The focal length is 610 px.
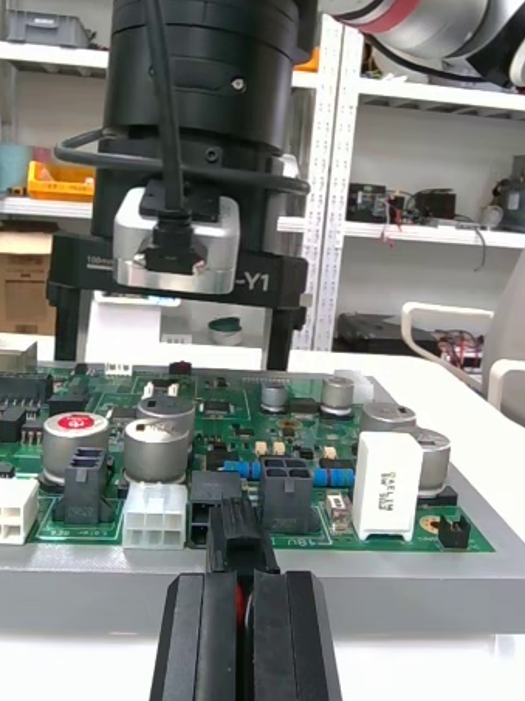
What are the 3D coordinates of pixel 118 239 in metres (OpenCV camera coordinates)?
(-0.046, -0.036, 0.191)

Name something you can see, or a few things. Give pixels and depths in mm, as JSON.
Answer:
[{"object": "harness plug", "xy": [239, 543], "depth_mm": 120}]

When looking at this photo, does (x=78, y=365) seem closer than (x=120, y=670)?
No

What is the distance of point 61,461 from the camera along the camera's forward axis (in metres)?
0.165

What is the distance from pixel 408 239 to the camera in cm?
255.8

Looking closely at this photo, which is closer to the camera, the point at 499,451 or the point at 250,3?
the point at 250,3

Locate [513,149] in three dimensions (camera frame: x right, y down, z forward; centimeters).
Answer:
(121.3, -97.7, 287.8)

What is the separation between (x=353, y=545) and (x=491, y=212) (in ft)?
9.806

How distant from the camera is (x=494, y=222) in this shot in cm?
283.7

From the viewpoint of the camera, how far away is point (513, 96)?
94.54 inches

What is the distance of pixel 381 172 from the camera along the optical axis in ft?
9.325

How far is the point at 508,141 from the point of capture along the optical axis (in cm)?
286.3

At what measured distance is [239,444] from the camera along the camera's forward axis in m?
0.209

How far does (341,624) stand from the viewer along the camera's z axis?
0.466 ft

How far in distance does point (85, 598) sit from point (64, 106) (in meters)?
2.864

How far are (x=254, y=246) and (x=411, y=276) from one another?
8.982 feet

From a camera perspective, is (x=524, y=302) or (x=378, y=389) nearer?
(x=378, y=389)

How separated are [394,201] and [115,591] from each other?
2696 millimetres
